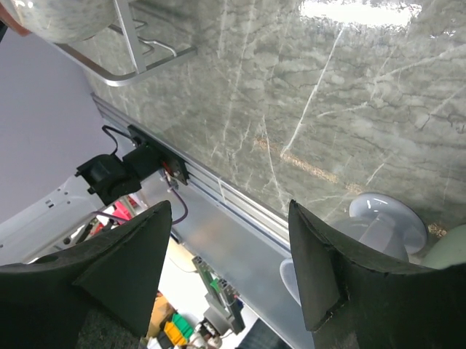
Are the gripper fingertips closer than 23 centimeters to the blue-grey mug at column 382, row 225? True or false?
True.
